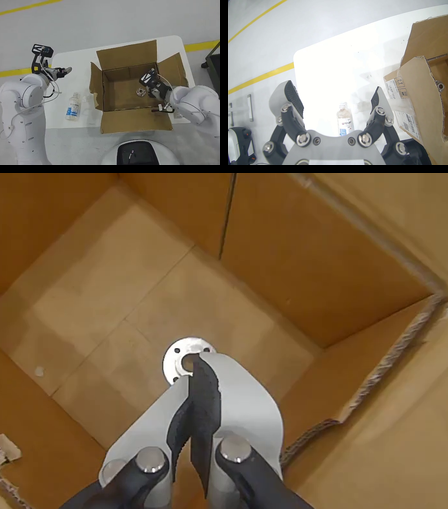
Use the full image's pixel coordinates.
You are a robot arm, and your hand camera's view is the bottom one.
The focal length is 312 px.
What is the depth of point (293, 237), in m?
0.21
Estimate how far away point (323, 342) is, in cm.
29.9
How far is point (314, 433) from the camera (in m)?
0.17
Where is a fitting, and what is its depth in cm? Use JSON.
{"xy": [182, 356], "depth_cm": 30.7}
